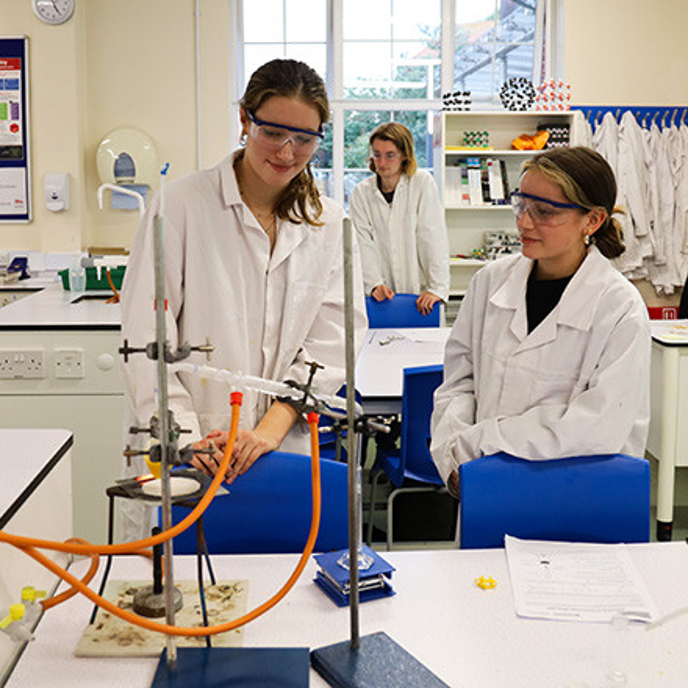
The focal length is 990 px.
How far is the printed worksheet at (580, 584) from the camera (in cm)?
158.3
